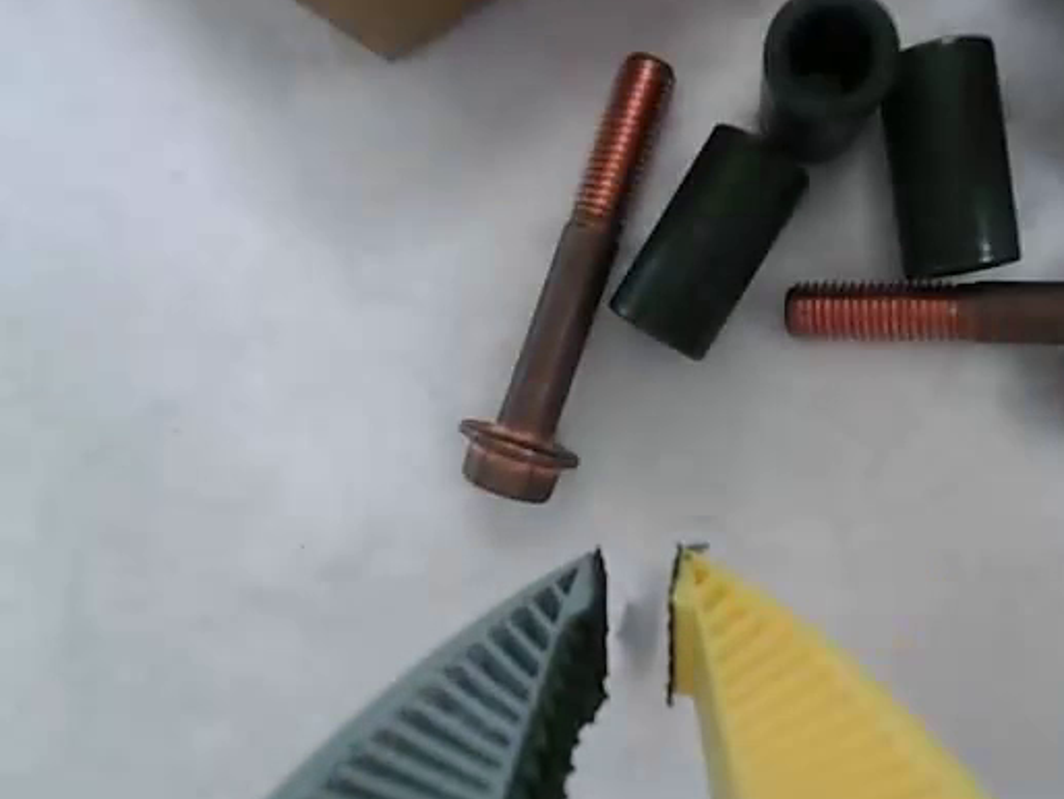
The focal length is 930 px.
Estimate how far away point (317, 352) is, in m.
0.16
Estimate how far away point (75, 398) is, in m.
0.17
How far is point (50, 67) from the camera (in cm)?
16.4
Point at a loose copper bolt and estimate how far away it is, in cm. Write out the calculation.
Location: (568, 292)
Edges: (506, 495), (605, 108)
Apparent size = sqrt((605 - 506)**2 + (495 - 108)**2) = 399 px
True size ~ 6.5 cm
Distance = focal length * true size / apparent size = 930 * 6.5 / 399 = 15.2 cm
